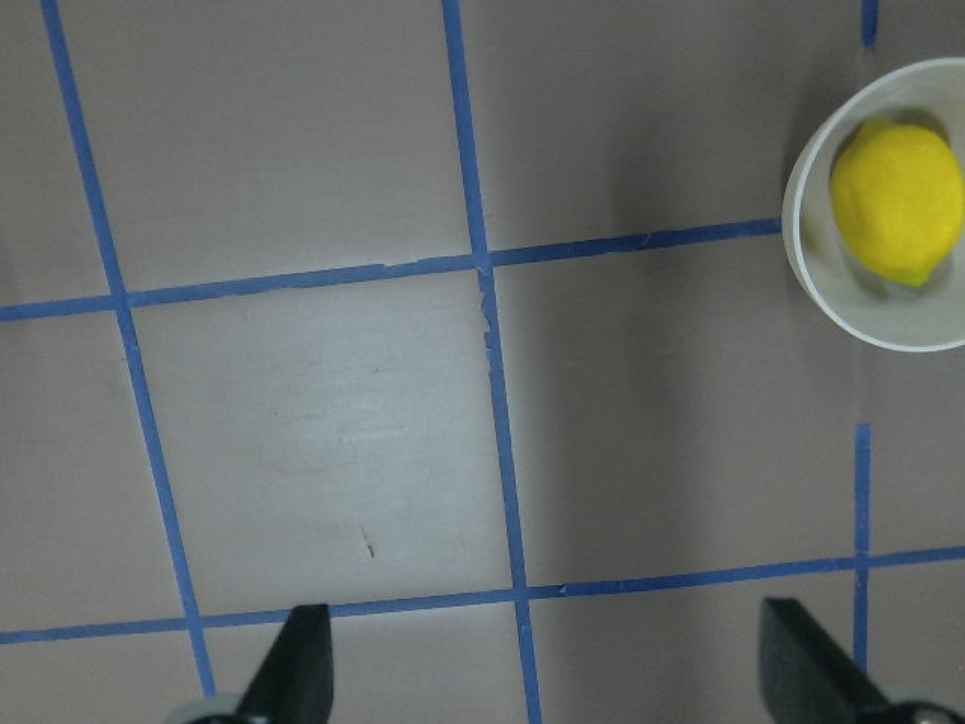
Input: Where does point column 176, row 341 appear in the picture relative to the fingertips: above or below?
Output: above
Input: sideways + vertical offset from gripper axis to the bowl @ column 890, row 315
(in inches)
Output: right: 9.0 inches, then up: 2.2 inches
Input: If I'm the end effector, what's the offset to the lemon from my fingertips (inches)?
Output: right: 8.2 inches, then up: 5.2 inches, then forward: 9.2 inches
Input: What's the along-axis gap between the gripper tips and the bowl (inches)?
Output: 10.6 inches
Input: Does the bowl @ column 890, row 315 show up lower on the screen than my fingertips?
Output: no
